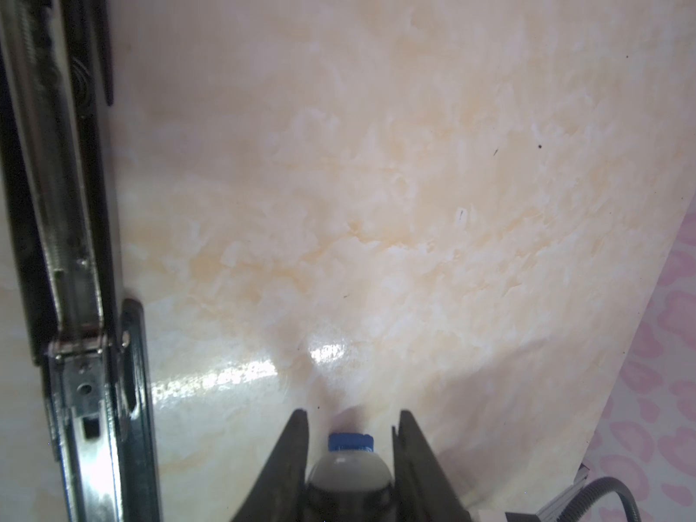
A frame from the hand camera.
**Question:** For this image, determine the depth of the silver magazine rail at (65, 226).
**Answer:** ~0.093 m

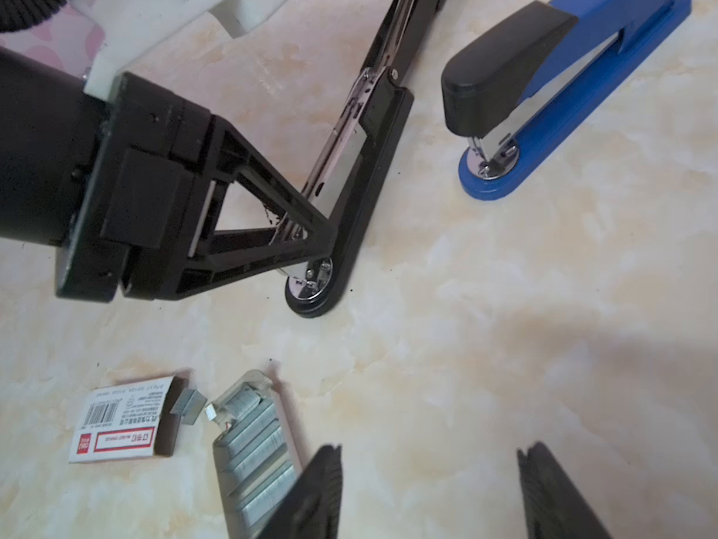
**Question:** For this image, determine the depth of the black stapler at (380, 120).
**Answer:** ~0.239 m

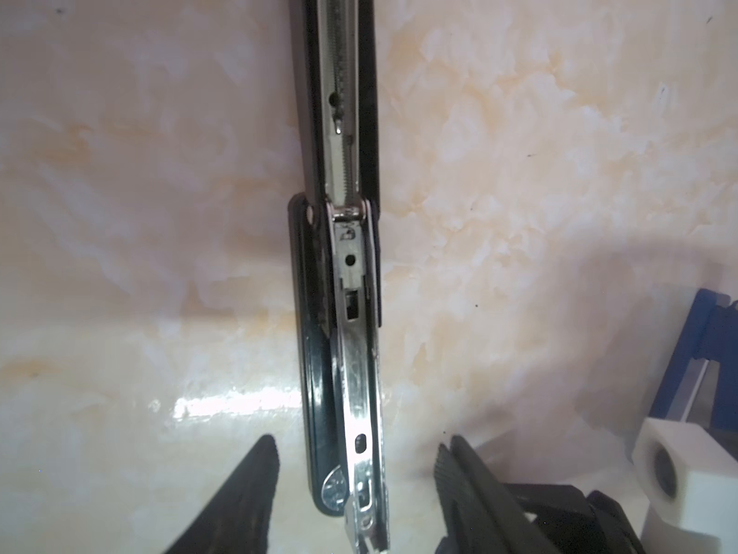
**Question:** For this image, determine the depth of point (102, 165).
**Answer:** ~0.099 m

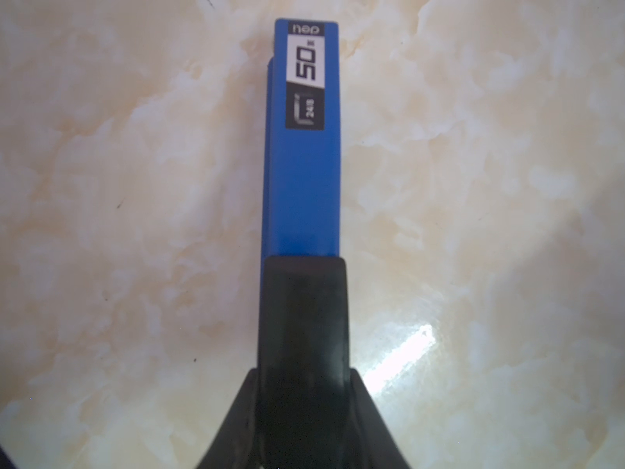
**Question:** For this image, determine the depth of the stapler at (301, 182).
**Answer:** ~0.083 m

